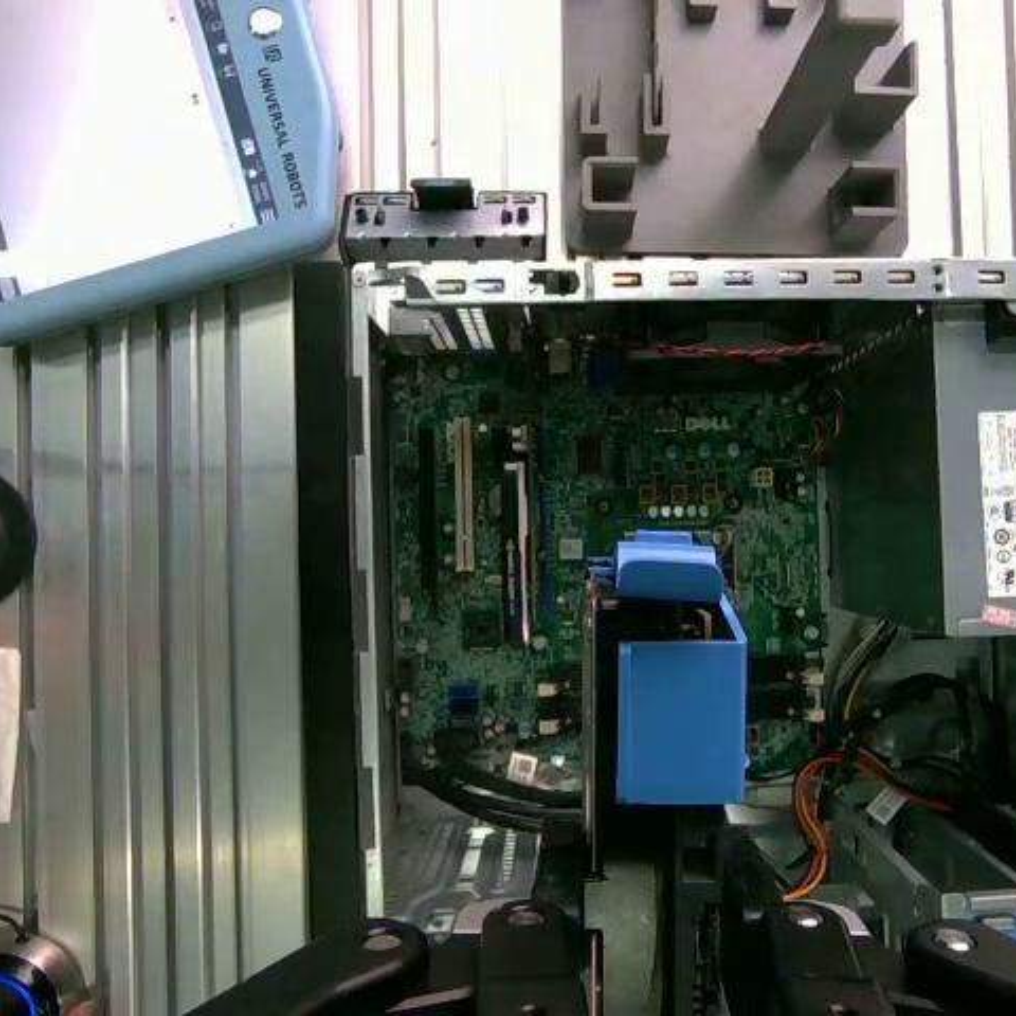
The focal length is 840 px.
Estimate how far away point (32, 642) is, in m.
0.48
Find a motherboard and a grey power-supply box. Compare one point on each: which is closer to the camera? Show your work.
Motherboard: at (528, 470), depth ≈ 41.2 cm
Grey power-supply box: at (978, 487), depth ≈ 34.8 cm
Depths: 34.8 < 41.2
Closer to the camera: grey power-supply box
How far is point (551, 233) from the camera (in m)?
0.49
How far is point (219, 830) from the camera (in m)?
0.48
